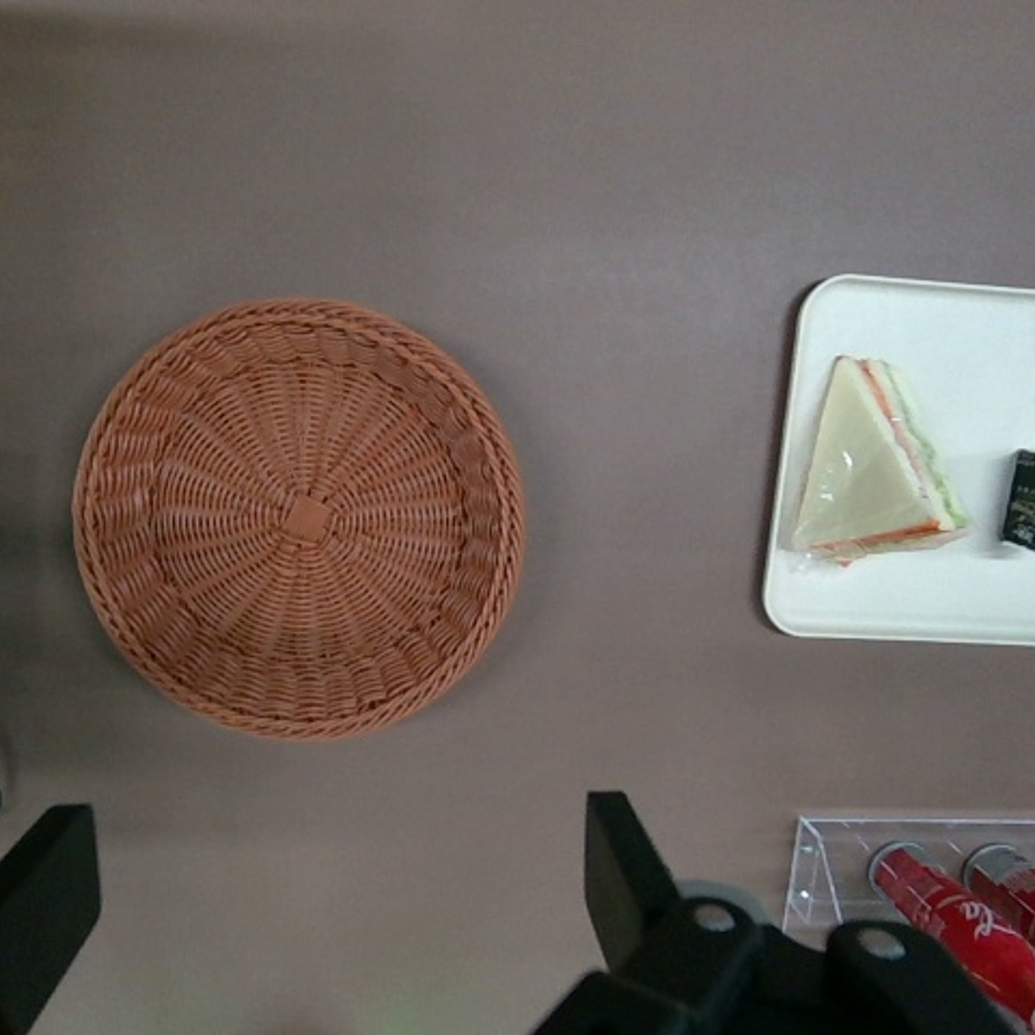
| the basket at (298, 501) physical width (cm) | 29 |
